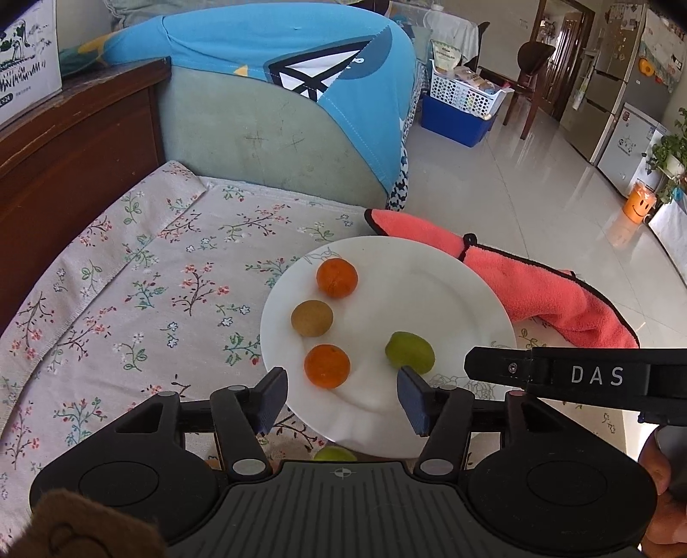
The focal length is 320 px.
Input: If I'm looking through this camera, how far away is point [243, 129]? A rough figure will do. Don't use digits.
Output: thirty-four centimetres
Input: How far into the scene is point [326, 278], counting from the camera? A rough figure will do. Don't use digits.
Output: twenty-six centimetres
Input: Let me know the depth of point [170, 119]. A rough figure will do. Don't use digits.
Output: thirty-four centimetres
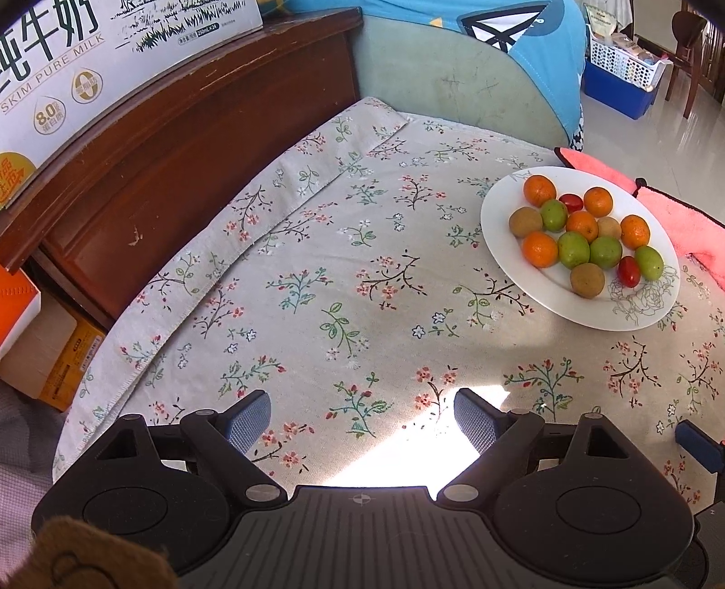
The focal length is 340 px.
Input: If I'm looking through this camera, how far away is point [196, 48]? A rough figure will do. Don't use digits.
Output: twenty-three centimetres
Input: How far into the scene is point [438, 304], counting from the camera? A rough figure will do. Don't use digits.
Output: twenty-five centimetres
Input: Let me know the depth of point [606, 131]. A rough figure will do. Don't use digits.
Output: one hundred centimetres
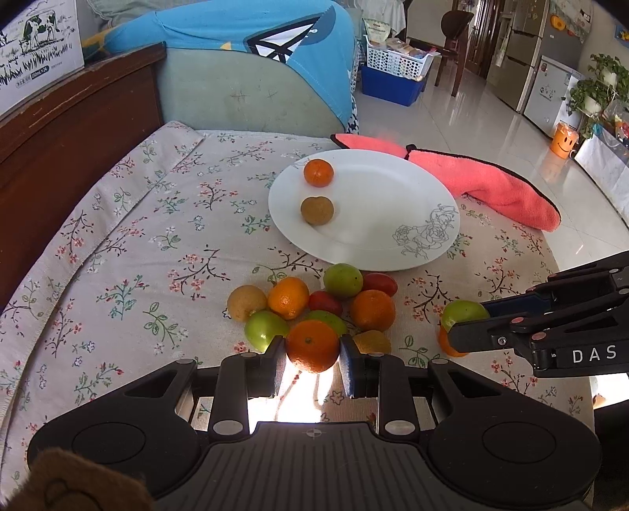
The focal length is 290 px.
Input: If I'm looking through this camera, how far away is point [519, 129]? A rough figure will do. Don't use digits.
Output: one hundred seventy-four centimetres
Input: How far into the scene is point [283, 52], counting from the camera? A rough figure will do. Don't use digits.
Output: thirty-four centimetres
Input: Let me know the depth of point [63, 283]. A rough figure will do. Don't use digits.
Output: twenty-one centimetres
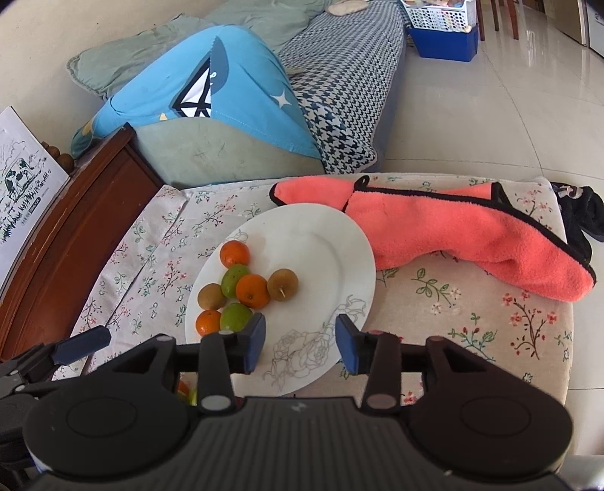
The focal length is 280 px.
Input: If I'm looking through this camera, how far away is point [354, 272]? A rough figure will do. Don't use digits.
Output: twenty-three centimetres
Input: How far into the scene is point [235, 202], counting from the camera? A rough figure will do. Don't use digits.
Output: forty-one centimetres
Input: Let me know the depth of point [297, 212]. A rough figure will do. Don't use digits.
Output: thirty centimetres
